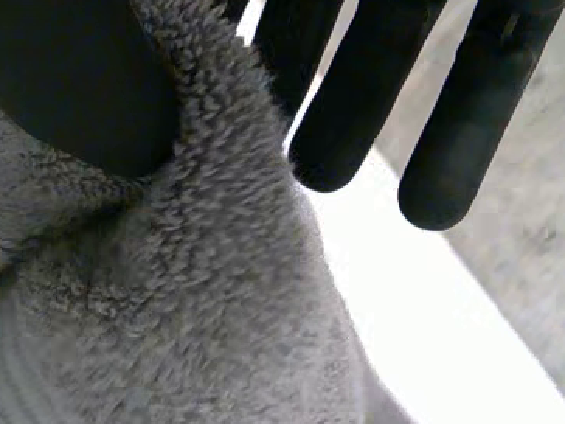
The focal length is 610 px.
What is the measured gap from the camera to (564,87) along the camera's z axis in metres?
0.530

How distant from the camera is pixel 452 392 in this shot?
39.8cm

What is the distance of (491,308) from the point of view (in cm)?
55.8

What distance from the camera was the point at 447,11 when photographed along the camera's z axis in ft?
1.890

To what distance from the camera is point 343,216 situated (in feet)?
1.482

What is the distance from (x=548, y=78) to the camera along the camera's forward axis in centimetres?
53.5

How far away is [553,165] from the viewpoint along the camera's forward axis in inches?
21.15

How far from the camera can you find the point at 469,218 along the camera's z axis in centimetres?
57.8

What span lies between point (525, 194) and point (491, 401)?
0.658ft

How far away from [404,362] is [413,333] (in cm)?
3.8

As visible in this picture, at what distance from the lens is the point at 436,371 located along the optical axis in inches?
15.79

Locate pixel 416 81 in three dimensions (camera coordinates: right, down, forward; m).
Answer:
(0.128, -0.125, 0.596)

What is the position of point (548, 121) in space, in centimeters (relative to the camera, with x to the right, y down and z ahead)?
(22.7, -7.7, 53.7)

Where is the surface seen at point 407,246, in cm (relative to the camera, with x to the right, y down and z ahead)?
(10.1, 2.8, 50.7)
